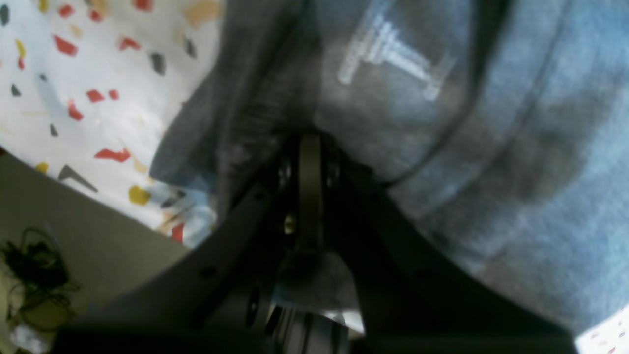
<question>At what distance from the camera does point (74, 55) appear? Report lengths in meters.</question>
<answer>Roughly 0.140 m.</answer>
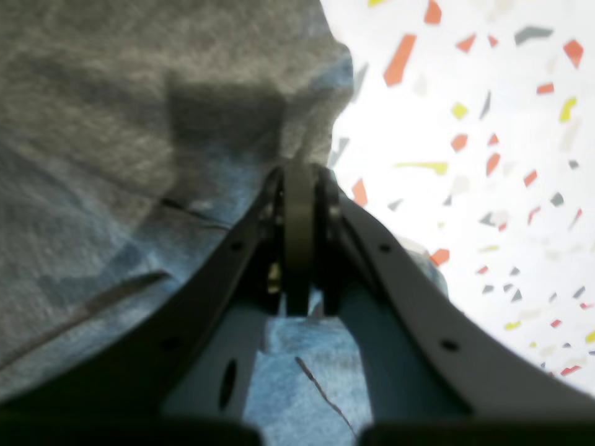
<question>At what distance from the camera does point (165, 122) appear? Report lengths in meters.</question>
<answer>Roughly 0.120 m.</answer>
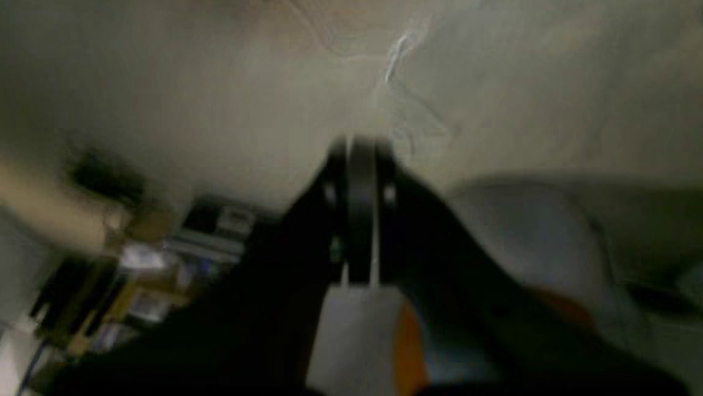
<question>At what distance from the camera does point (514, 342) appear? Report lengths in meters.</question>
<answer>Roughly 0.051 m.</answer>
